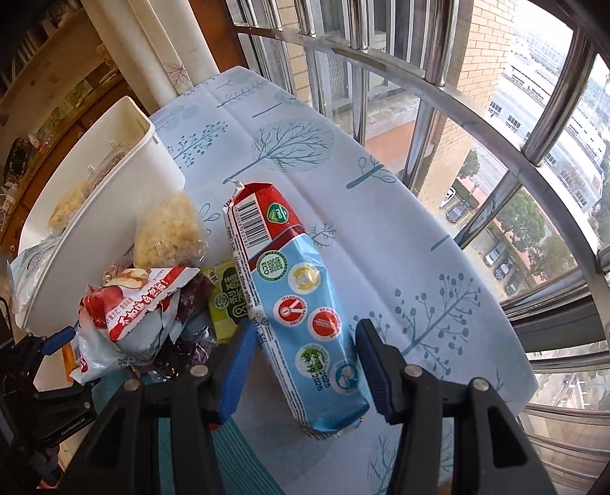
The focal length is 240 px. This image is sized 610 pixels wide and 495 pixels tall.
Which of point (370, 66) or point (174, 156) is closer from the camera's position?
point (370, 66)

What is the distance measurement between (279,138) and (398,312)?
0.708ft

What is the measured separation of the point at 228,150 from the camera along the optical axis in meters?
0.257

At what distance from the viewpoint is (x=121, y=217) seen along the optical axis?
0.613 ft

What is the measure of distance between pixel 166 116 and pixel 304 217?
35.1cm

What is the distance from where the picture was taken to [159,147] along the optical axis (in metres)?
0.181

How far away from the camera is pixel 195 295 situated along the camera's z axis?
162mm

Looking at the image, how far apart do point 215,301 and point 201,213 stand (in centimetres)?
10.4

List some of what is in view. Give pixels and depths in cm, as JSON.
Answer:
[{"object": "counter", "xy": [383, 211], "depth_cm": 19.6}, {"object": "blue-and-red packet", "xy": [301, 305], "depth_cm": 12.1}]

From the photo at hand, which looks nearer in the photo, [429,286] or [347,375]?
[347,375]

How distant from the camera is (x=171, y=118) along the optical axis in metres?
0.325

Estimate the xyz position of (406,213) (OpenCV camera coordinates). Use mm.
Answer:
(87, -30, 193)

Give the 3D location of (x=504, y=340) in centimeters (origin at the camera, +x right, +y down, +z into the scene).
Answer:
(16.6, 7.4, 13.6)

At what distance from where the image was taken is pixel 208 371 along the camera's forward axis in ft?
0.230

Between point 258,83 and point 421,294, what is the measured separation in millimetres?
377

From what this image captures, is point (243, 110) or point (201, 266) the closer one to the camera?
point (201, 266)

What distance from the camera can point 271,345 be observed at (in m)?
0.115

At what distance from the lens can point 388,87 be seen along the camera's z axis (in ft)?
3.502
